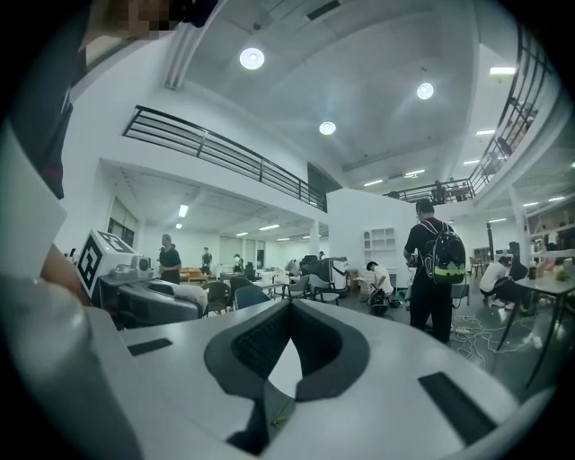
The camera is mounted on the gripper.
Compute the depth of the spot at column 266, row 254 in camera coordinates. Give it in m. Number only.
8.389
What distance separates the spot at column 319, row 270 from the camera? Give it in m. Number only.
4.112
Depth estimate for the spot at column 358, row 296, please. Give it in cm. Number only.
384.5
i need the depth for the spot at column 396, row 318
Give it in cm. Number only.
208.6
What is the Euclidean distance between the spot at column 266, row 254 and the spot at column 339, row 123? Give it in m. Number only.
8.014
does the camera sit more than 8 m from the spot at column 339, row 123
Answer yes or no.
No
